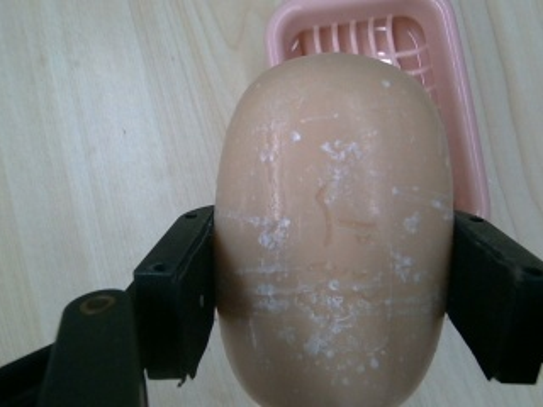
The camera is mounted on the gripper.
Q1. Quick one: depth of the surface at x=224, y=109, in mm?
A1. 193

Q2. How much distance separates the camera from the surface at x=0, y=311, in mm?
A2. 193

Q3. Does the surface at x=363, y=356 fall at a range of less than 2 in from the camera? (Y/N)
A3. N

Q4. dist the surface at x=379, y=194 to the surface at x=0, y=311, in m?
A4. 0.209

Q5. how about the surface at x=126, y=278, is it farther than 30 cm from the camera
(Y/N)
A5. N

